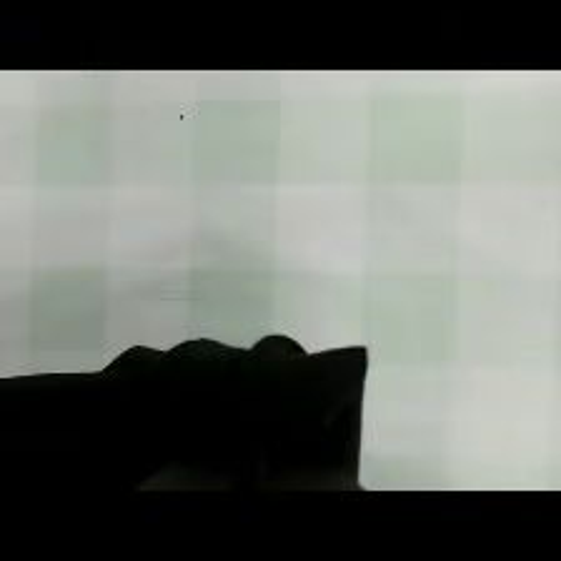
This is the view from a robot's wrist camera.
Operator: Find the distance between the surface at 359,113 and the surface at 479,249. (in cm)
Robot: 7.9
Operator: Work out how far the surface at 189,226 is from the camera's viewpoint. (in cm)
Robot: 26.4
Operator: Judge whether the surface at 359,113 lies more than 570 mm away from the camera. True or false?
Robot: False
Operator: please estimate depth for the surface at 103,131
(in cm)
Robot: 27.2
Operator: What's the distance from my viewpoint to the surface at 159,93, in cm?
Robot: 26.9
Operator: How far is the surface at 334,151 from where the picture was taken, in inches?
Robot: 10.0
